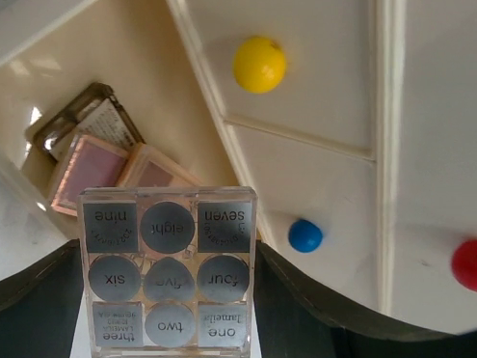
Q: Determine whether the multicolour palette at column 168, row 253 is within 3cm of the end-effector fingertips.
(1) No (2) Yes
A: (2) Yes
